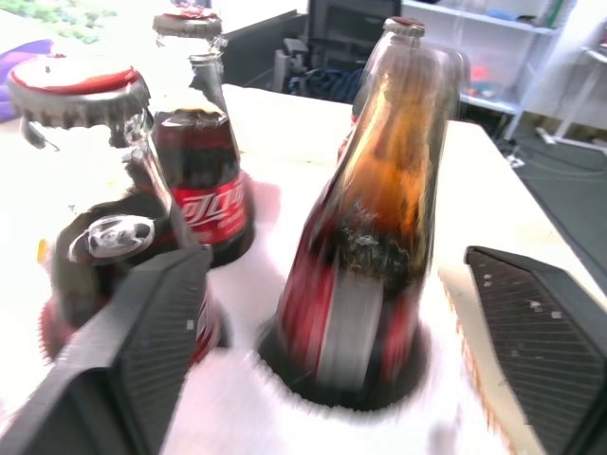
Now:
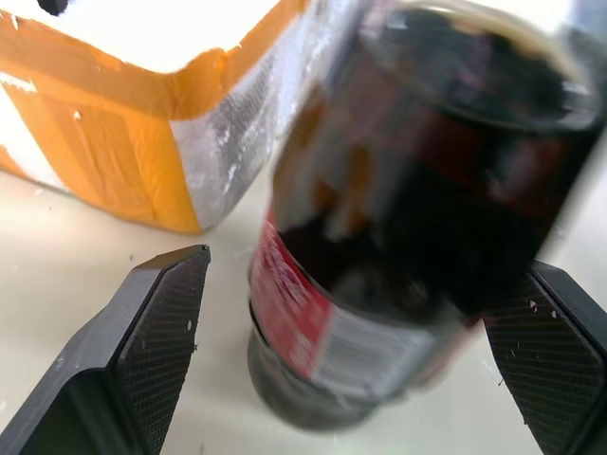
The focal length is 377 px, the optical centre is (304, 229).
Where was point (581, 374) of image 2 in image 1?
on the gripper
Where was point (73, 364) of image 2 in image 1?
on the gripper
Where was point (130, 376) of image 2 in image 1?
on the gripper
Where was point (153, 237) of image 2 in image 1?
out of view
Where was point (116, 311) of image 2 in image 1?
moved
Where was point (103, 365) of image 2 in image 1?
on the gripper
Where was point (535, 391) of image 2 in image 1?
on the gripper
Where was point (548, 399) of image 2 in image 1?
on the gripper
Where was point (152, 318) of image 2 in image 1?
on the gripper
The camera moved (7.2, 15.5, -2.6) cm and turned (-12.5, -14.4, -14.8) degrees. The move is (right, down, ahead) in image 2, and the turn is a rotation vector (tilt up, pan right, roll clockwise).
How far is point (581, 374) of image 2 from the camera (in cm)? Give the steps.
Same point in image 1: it moves with the camera, so can't triangulate
Depth ≈ 6.1 cm
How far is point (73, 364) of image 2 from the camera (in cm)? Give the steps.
Same point in image 1: it moves with the camera, so can't triangulate
Depth ≈ 5.7 cm
